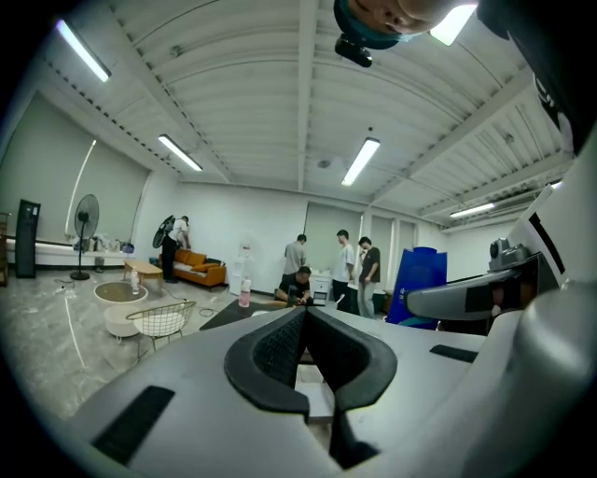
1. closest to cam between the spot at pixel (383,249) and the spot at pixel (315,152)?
spot at pixel (315,152)
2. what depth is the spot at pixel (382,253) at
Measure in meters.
3.43
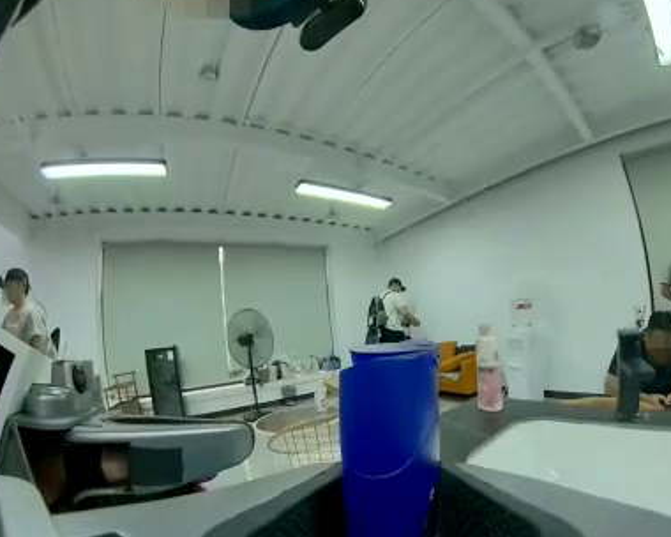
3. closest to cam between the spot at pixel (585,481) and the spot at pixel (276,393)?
spot at pixel (585,481)
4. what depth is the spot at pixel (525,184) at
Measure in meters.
2.61
